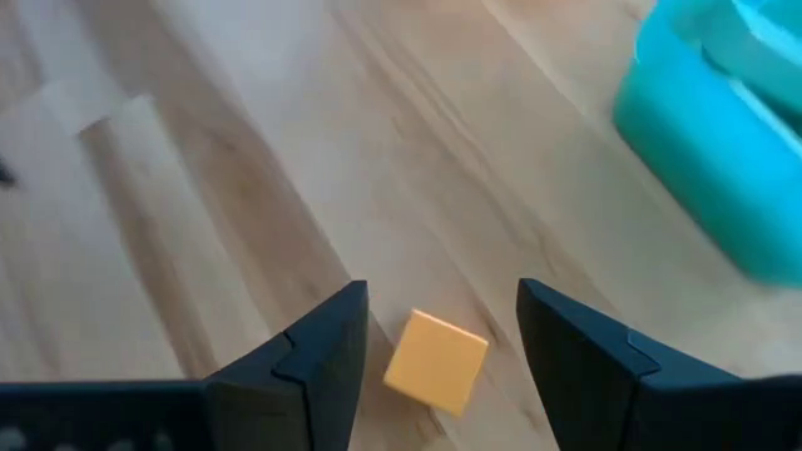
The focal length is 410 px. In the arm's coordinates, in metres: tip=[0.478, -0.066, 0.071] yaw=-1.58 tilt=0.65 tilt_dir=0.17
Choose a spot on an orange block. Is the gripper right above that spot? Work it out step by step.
Orange block: at (434, 363)
Spot straight below the gripper: (454, 314)
Gap right in the image ≈ -0.007 m
Gap up in the image ≈ -0.019 m
Image right, in the arm's axes = (cos(yaw), sin(yaw)) = (cos(-1.58), sin(-1.58)) = (-0.009, -1.000)
Image up, in the arm's axes = (-sin(yaw), cos(yaw)) = (1.000, -0.009)
Move = gap right · image right + gap up · image up = -0.007 · (-0.009, -1.000) + (-0.019) · (1.000, -0.009) = (-0.019, 0.007) m
New position = tip + move = (0.478, -0.066) + (-0.019, 0.007) = (0.459, -0.059) m
Distance to move = √((-0.019)² + 0.007²) = 0.02025 m
Lined up (within 0.02 m)? 0.02025 ≥ 0.02, so no
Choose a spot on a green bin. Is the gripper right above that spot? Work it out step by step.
Green bin: at (719, 163)
Spot straight below the gripper: (454, 314)
Gap right in the image ≈ 0.099 m
Gap up in the image ≈ 0.051 m
Image right, in the arm's axes = (cos(yaw), sin(yaw)) = (cos(-1.58), sin(-1.58)) = (-0.009, -1.000)
Image up, in the arm's axes = (-sin(yaw), cos(yaw)) = (1.000, -0.009)
Move = gap right · image right + gap up · image up = 0.099 · (-0.009, -1.000) + 0.051 · (1.000, -0.009) = (0.050, -0.099) m
New position = tip + move = (0.478, -0.066) + (0.050, -0.099) = (0.528, -0.165) m
Distance to move = √(0.050² + (-0.099)²) = 0.111 m
Lined up (within 0.02 m)? 0.111 ≥ 0.02, so no
